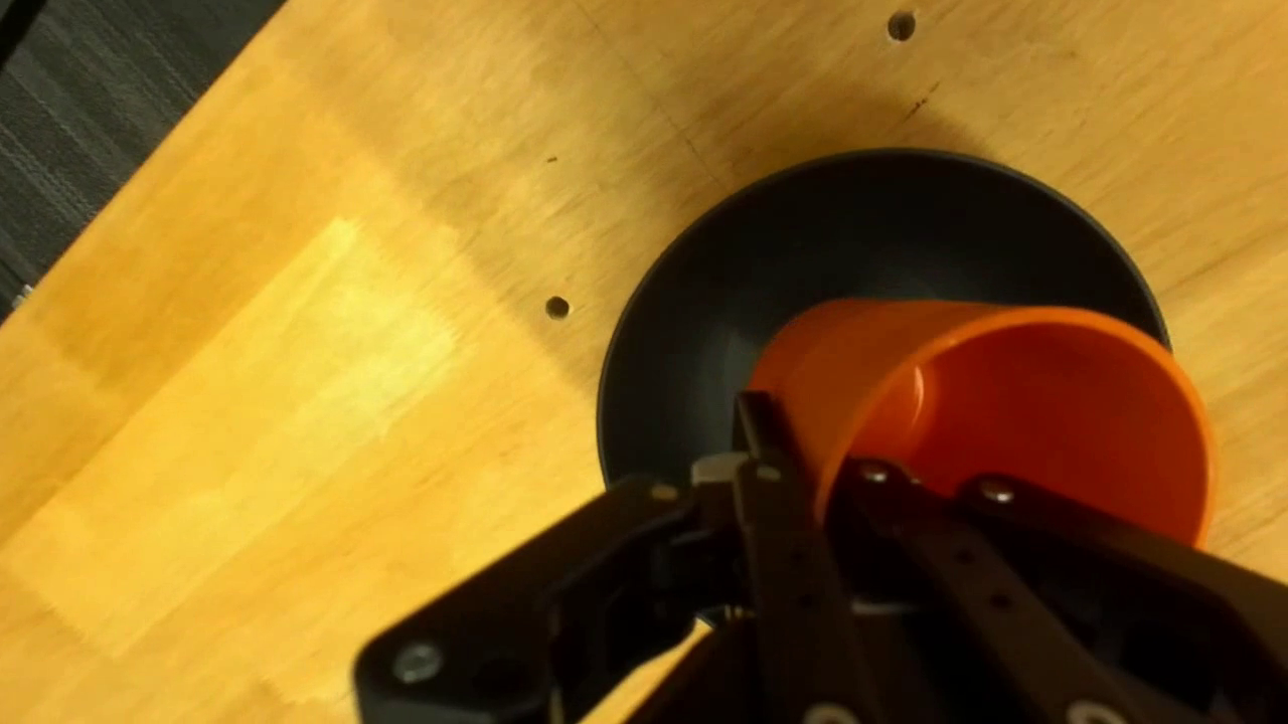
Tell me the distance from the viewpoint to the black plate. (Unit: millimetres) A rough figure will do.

The black plate sits about 260 mm away.

